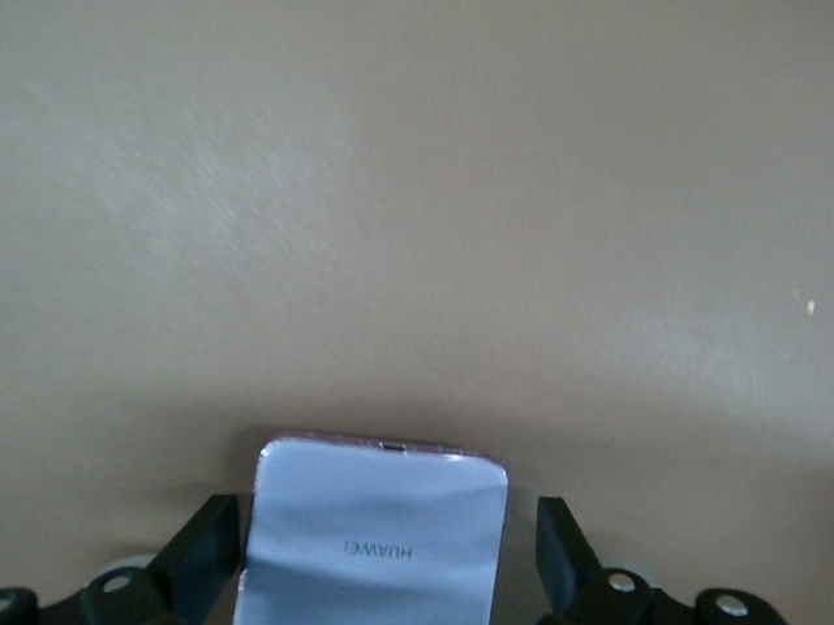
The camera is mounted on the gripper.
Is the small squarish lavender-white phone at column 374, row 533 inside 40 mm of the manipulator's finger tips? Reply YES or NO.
YES.
